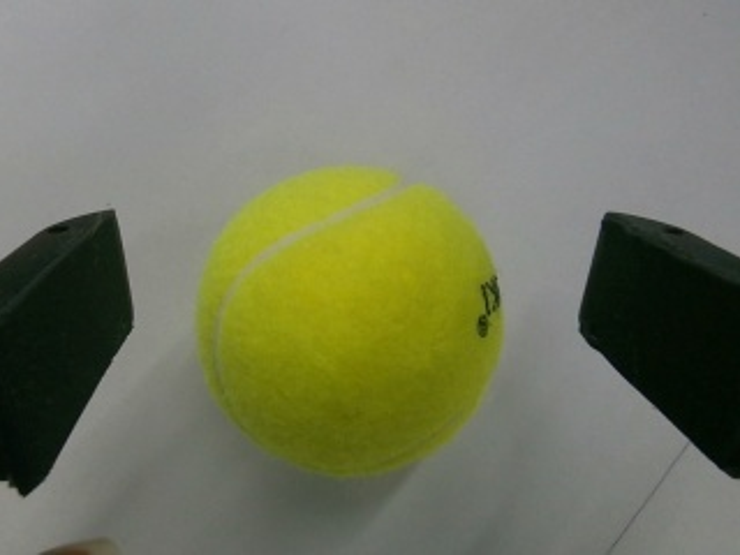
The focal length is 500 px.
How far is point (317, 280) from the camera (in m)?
0.082
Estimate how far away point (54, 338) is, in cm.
7.1
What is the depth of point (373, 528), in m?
0.133
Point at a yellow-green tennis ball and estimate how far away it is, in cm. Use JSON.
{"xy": [352, 324], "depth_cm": 8.1}
